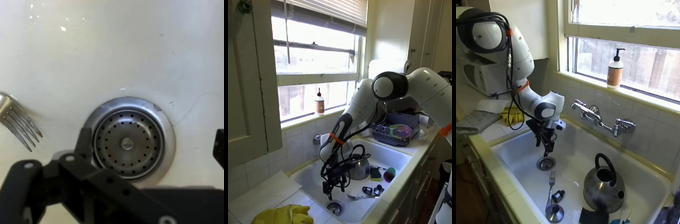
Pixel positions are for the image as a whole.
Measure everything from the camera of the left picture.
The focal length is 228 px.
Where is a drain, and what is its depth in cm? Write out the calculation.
Pixel: (169, 146)
Endpoints: (88, 118), (173, 158)
Size in the image = √((173 − 88)² + (158 − 118)²) = 94 px
Physical size ≈ 11.0 cm
Depth = focal length × physical size / size in the image = 228 × 11.0 / 94 = 26.7 cm
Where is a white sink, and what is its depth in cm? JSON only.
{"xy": [110, 56], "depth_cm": 25.0}
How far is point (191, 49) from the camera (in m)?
0.254
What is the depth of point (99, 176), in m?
0.093
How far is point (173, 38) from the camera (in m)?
0.252
